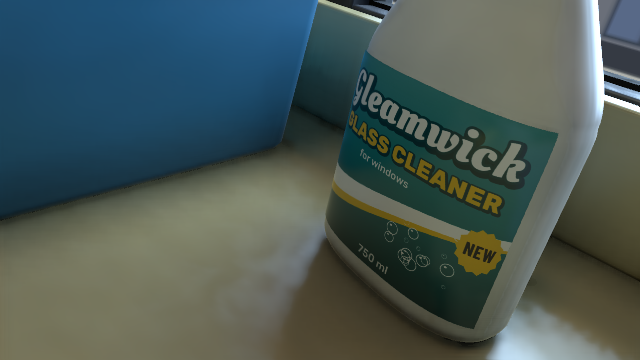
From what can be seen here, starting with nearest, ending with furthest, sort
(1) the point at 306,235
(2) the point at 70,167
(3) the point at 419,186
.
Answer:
1. (3) the point at 419,186
2. (2) the point at 70,167
3. (1) the point at 306,235

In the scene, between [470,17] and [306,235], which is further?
[306,235]

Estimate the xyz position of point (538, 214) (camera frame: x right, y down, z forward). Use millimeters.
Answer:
(80, 13, 188)

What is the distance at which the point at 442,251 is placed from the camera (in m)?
0.20

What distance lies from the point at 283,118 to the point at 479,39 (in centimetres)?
18.3

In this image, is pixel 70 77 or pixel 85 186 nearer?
pixel 70 77

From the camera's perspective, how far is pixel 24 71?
204mm

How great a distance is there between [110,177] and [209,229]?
5.7 cm

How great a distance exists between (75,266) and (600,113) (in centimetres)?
21.2

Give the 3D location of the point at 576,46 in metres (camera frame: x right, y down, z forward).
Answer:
(0.085, -0.044, 0.170)

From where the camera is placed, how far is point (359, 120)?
0.757 ft

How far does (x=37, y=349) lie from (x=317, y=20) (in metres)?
0.32

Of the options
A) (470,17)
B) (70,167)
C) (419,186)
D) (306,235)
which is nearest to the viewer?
(470,17)

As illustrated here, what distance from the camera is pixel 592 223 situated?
1.006 ft

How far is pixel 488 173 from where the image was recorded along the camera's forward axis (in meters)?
0.18

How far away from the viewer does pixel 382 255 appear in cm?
22.6

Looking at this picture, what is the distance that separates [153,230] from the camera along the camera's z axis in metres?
0.25

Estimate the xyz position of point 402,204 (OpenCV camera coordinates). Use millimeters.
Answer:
(34, 10, 213)

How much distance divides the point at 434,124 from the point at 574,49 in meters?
0.05

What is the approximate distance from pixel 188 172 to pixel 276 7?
10.8cm

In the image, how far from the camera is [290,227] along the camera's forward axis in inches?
10.80

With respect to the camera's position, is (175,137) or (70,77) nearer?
(70,77)

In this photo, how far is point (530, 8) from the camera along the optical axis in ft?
0.56
